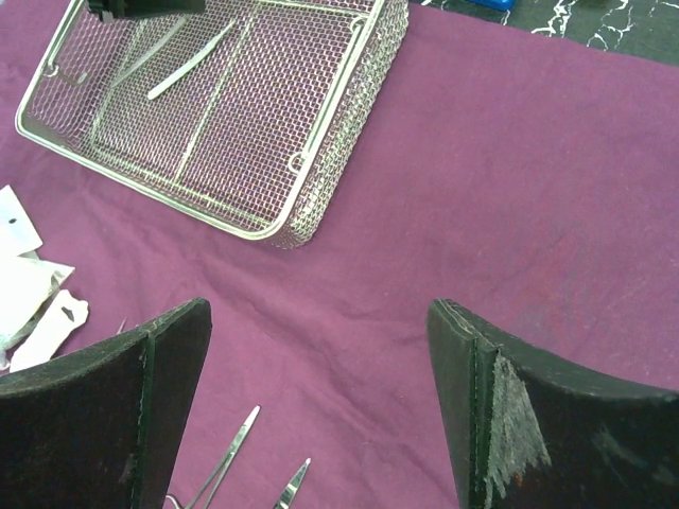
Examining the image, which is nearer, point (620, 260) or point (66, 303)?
point (620, 260)

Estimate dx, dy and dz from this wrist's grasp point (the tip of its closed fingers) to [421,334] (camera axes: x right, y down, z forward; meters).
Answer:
(0.068, 0.039, 0.156)

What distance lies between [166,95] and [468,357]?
45.2 centimetres

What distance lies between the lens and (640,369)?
254 millimetres

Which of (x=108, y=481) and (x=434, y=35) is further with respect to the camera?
(x=434, y=35)

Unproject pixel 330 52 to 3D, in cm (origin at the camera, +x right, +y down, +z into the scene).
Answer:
(-0.9, -18.9, 38.0)

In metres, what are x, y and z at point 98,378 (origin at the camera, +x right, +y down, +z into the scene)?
(-0.045, 0.022, 0.077)

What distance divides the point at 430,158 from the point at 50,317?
1.349 ft

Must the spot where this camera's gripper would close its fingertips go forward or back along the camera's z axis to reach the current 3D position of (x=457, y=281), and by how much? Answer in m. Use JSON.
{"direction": "forward", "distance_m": 0.155}

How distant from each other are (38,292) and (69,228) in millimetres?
75

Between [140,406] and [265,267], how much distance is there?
0.269m

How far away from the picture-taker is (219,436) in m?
0.350

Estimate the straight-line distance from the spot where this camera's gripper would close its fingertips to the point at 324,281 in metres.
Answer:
0.192

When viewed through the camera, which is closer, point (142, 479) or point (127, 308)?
point (142, 479)

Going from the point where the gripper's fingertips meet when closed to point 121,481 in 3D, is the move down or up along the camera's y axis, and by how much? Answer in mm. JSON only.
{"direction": "down", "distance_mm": 29}

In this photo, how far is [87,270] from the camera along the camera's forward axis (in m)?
0.440

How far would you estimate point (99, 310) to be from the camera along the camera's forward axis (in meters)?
0.423

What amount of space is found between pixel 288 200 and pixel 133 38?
0.353 m

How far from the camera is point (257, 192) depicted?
380mm

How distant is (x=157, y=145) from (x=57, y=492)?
16.73 inches

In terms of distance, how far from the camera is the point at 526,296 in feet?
0.937

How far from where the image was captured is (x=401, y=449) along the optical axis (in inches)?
11.60

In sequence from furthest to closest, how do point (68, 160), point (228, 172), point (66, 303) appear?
point (68, 160), point (66, 303), point (228, 172)

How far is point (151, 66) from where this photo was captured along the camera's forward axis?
0.461m

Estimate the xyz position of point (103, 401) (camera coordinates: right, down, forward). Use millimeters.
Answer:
(-45, 27, 78)

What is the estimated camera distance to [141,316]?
1.319 ft

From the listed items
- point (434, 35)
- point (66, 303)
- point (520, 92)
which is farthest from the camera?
point (66, 303)
